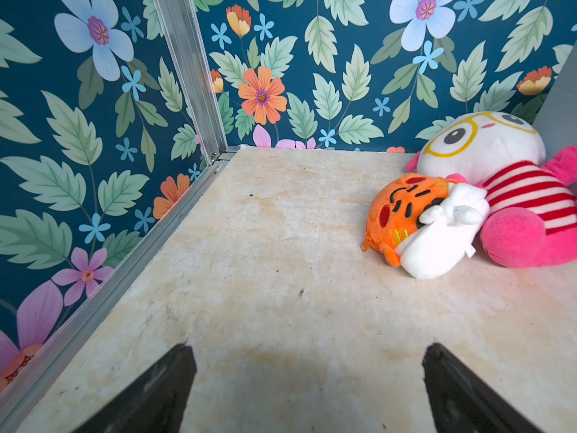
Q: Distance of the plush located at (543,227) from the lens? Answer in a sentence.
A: The camera is 19.1 cm from the plush located at (543,227).
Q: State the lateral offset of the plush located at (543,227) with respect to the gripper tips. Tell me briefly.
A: 18.2 cm to the right, approximately.
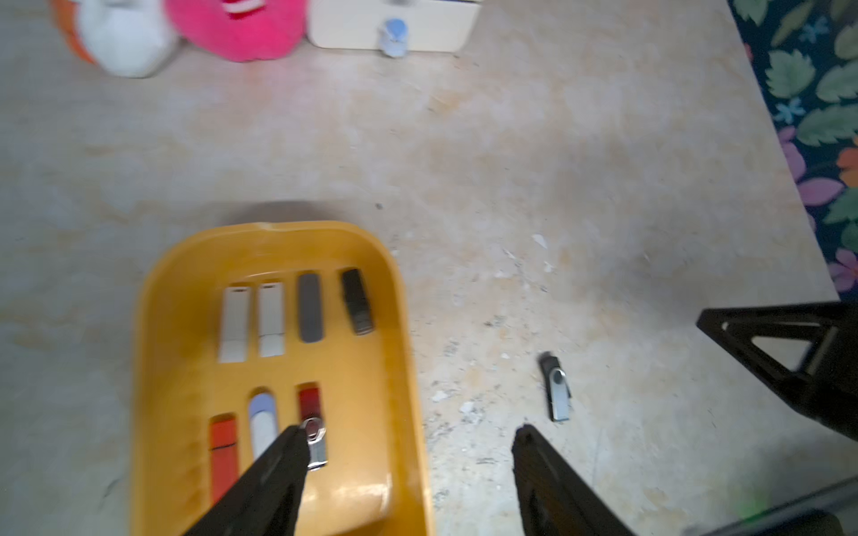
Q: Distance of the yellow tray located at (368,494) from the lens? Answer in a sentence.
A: The camera is 24.1 cm from the yellow tray located at (368,494).
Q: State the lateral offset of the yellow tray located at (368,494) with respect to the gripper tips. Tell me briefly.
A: 3.9 cm to the left, approximately.
